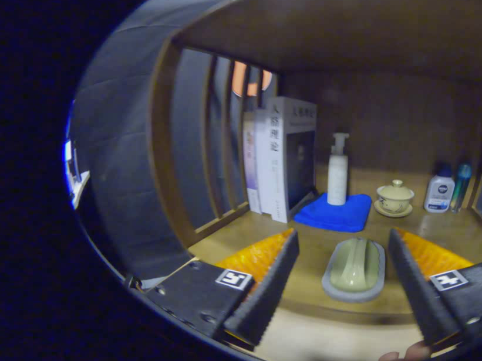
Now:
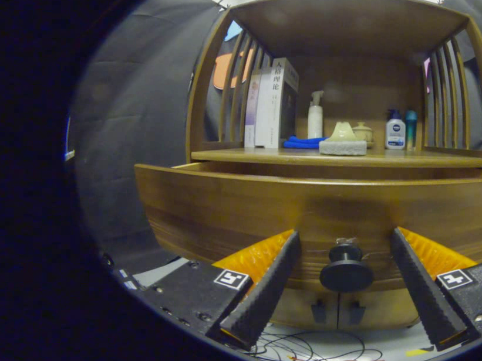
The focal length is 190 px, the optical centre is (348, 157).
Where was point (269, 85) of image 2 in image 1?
[266, 142]
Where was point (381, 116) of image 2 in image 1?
[427, 167]
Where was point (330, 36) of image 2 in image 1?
[354, 50]
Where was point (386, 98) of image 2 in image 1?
[436, 140]
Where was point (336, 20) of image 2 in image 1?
[356, 26]
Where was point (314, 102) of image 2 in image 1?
[337, 149]
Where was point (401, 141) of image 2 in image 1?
[445, 204]
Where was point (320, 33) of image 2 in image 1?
[337, 47]
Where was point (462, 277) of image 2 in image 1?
on the gripper
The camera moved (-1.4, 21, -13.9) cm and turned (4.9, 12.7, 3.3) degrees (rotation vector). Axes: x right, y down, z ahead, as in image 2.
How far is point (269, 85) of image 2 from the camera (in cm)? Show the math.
Match in image 1: (266, 142)
Lens distortion: too large to triangulate
Depth by eye ≈ 41.4 cm
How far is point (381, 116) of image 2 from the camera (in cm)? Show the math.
Match in image 1: (427, 167)
Lens distortion: too large to triangulate
Depth by eye ≈ 58.6 cm
